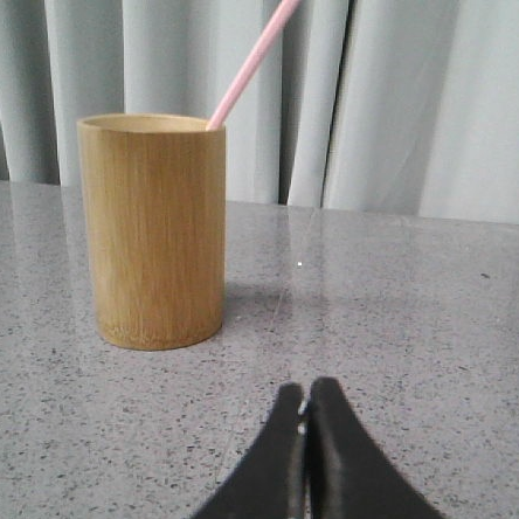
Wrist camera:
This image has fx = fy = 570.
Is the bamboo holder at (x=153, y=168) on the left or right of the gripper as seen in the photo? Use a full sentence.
With respect to the fingers, the bamboo holder is located on the left.
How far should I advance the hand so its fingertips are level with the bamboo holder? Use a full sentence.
The remaining forward travel before the fingers are even with the bamboo holder is 0.203 metres.
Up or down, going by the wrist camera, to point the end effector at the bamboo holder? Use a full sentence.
To point straight at the bamboo holder, the robot's hand shifts in its camera picture up.
